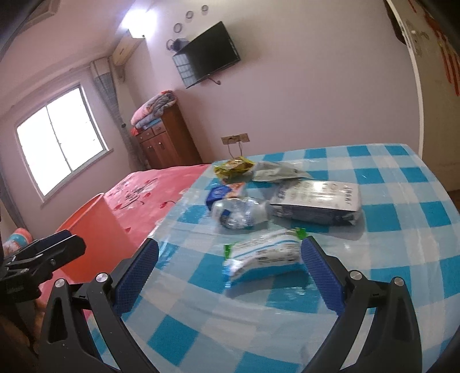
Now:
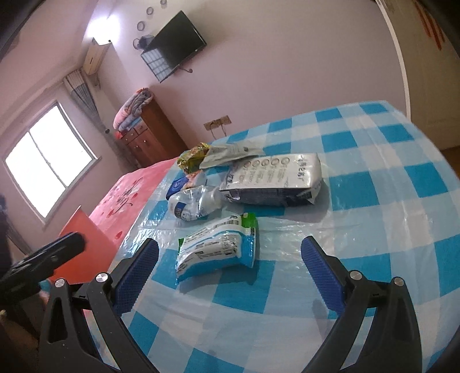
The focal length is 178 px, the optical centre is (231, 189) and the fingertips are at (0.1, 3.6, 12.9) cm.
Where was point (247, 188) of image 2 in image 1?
[301, 205]
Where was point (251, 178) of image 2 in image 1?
[303, 197]
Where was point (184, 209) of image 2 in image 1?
[229, 217]
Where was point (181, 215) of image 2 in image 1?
[226, 222]
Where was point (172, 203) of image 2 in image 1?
[218, 209]
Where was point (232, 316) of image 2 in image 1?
[288, 317]
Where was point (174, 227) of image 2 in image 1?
[214, 233]
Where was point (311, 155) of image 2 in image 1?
[354, 185]
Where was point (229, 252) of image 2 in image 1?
[292, 259]
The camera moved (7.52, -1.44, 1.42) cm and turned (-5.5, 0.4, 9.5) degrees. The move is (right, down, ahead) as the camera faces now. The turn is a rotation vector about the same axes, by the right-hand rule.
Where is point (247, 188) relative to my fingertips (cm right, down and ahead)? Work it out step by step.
Match in image 1: (301, 205)
Lens distortion: too large to triangulate
Estimated depth ≈ 21.8 cm
Right of the camera = (x − centre x) × depth / focal length = (247 − 231) × 21.8 / 178 = 2.0 cm
Down from the camera = (y − centre y) × depth / focal length = (188 − 189) × 21.8 / 178 = -0.1 cm
Offset = (right, down, depth) − fingertips = (2.0, -0.1, 21.8) − (0.1, 3.6, 12.9) = (1.9, -3.7, 8.9) cm
Is that point where the fingertips would close? no
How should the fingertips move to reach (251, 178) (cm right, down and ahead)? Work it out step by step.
Match in image 1: (303, 197)
Lens distortion: too large to triangulate
Estimated depth ≈ 22.6 cm
Right of the camera = (x − centre x) × depth / focal length = (251 − 231) × 22.6 / 178 = 2.5 cm
Down from the camera = (y − centre y) × depth / focal length = (178 − 189) × 22.6 / 178 = -1.4 cm
Offset = (right, down, depth) − fingertips = (2.5, -1.4, 22.6) − (0.1, 3.6, 12.9) = (2.4, -5.0, 9.7) cm
Is that point where the fingertips would close? no
